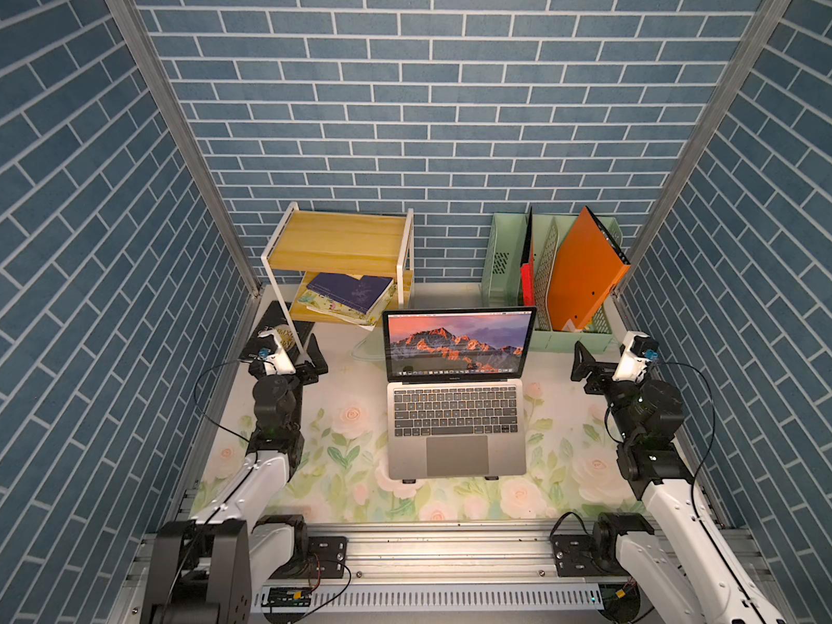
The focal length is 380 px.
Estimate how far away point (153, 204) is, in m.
0.802
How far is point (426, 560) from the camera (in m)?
0.755
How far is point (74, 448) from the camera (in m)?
0.620
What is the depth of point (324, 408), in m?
0.958
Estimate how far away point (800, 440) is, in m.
0.674
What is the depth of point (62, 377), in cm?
59.2
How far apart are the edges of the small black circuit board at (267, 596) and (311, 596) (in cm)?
8.4
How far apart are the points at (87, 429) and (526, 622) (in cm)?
108.7
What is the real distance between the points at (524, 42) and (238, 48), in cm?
56.8
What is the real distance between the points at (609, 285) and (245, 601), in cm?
87.2
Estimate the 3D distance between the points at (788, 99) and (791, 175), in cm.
14.6
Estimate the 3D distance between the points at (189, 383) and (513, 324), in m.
0.778
